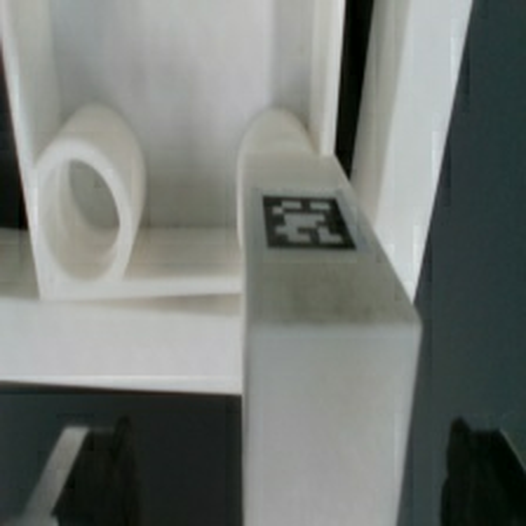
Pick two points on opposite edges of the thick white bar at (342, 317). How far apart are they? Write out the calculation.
Real size: about 3.0 cm
Endpoints: (244, 319), (415, 316)
Size in the image = sqrt((415 - 244)^2 + (319 - 316)^2) = 171 px
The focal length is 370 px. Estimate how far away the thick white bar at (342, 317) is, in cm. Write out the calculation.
Depth = focal length * real size / size in the image = 370 * 3.0 / 171 = 6.5 cm
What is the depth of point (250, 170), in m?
0.112
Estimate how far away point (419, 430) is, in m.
0.202
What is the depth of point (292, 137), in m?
0.135
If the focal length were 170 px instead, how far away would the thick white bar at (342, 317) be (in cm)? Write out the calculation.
Depth = focal length * real size / size in the image = 170 * 3.0 / 171 = 3.0 cm
